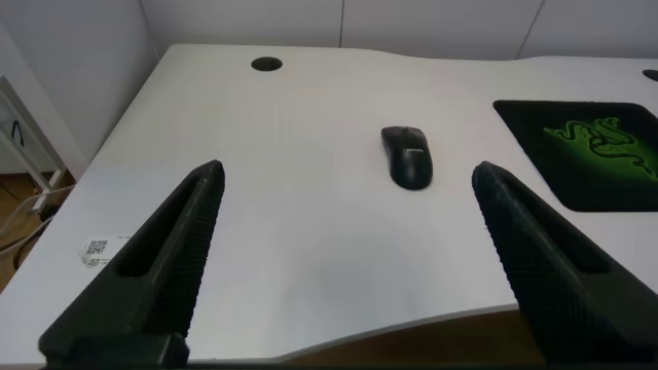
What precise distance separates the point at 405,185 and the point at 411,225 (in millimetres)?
59

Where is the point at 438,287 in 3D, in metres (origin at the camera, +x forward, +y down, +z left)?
(0.323, 0.101, -0.113)

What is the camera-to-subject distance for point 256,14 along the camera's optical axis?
0.679 meters

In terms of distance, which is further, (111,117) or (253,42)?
(253,42)

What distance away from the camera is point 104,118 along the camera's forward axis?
1.516 ft

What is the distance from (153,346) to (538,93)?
0.716 m

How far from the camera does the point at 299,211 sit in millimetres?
383

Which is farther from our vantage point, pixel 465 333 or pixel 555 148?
pixel 555 148

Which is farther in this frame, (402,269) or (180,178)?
(180,178)

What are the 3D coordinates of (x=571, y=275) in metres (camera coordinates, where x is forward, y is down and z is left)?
(0.072, 0.020, -0.054)

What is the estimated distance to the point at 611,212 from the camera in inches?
16.03

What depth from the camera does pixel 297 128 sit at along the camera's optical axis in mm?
494

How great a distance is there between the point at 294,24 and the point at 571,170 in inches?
22.32

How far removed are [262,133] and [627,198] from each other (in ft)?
1.614

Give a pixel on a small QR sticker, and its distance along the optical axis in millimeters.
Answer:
[96,250], 331 millimeters

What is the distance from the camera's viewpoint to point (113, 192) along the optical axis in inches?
15.24

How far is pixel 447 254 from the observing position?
351 millimetres

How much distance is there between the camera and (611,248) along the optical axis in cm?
36.9
